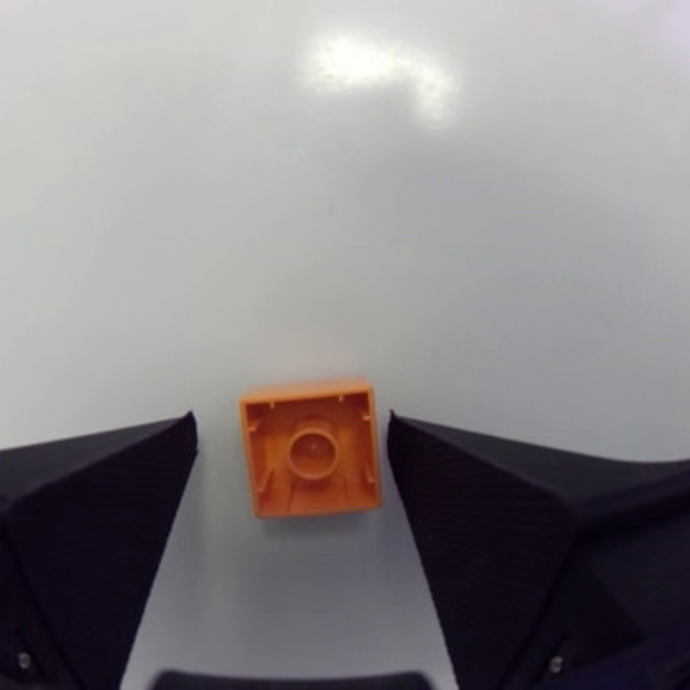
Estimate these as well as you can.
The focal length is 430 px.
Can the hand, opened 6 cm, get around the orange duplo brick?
yes

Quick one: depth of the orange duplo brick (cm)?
10.3 cm from the camera.

